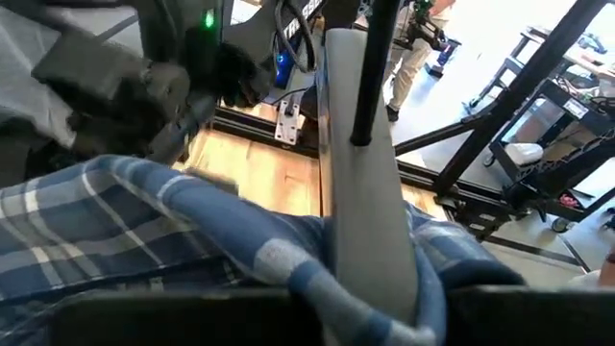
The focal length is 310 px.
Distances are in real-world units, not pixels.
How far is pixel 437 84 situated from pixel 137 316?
12.840ft

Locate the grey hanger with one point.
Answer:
(370, 241)

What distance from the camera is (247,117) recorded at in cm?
72.6

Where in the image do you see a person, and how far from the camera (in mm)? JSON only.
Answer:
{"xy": [417, 49], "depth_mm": 1966}

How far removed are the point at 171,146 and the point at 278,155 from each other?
0.482 meters

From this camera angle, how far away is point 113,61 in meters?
0.176

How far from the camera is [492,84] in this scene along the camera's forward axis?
3.054 m

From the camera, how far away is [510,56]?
2.978 meters

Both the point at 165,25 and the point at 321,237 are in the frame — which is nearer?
the point at 321,237

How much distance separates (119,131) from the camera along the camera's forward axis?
0.651ft

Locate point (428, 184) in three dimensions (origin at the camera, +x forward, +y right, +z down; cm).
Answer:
(76.5, 29.1, 2.0)

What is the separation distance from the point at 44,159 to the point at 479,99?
11.774ft

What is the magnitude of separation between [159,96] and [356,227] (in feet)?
0.532

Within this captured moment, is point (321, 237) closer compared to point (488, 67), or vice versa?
point (321, 237)

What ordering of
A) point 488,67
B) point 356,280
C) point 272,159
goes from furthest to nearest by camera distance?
point 488,67, point 272,159, point 356,280

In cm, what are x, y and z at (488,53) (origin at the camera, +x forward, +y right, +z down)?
(321.4, 186.5, -127.7)

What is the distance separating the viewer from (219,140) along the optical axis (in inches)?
26.58

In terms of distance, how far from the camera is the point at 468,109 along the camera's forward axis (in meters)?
3.179

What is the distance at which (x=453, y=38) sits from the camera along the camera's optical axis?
3.293m
